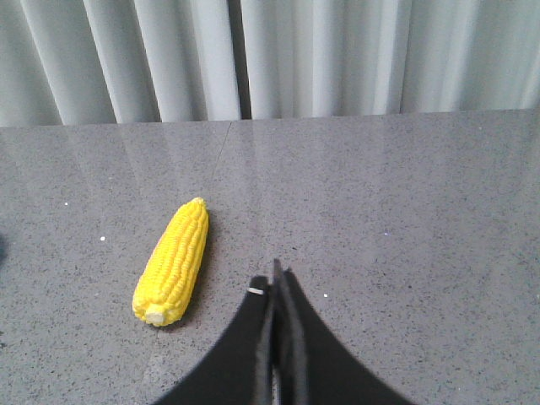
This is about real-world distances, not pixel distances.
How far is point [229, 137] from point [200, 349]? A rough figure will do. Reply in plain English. 413 millimeters or so.
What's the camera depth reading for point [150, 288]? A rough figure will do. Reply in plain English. About 367 millimeters from the camera.
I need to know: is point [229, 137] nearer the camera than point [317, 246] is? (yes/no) no
